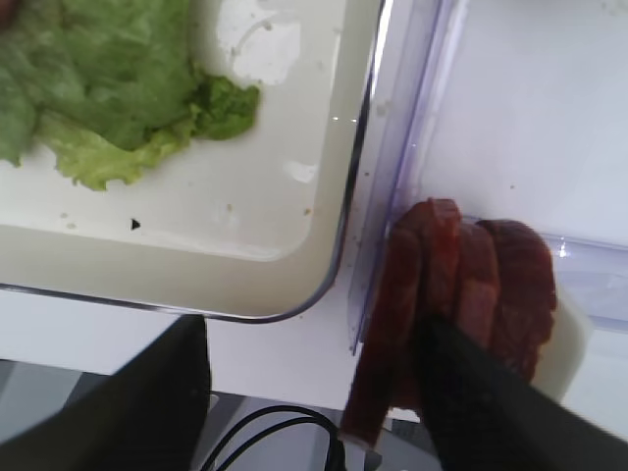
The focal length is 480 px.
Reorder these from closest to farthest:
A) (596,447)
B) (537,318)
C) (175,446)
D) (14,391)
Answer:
(596,447) < (175,446) < (537,318) < (14,391)

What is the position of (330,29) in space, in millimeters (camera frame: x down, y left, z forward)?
(-58, -4, 146)

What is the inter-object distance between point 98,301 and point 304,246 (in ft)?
0.24

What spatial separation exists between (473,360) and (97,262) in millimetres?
136

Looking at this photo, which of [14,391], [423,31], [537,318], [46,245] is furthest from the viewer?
[14,391]

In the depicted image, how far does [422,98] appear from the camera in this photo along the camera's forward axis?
6.08 inches

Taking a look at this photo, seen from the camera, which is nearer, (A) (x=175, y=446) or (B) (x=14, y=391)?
(A) (x=175, y=446)

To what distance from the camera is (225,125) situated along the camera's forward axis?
149 millimetres

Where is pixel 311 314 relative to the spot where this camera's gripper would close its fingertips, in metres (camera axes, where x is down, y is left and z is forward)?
(0.005, 0.002, 0.074)

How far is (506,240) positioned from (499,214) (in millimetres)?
37

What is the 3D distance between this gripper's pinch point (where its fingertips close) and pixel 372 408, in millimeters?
20

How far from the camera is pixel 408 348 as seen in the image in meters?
0.12

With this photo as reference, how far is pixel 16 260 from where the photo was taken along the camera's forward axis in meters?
0.17

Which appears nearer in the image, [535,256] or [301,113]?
[535,256]

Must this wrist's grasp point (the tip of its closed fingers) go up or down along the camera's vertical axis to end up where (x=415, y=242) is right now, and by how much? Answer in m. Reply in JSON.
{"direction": "up", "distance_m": 0.027}

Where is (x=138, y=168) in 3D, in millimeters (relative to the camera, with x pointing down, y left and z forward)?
(-17, 57, 154)

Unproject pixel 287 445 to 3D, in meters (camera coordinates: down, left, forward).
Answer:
(0.188, 0.025, 0.403)

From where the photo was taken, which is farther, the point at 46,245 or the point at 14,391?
the point at 14,391

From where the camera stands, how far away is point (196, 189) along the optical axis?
0.17 m

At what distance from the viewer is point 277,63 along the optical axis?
0.15 meters

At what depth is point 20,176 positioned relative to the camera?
0.559 feet

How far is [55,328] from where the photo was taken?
0.660 feet

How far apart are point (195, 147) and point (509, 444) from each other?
129 mm

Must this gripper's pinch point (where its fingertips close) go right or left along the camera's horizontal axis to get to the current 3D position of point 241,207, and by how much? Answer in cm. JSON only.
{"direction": "left", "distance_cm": 2.7}

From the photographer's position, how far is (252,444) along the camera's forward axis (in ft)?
1.15

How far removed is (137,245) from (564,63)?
0.16 metres

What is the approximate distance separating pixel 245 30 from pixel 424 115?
62 millimetres
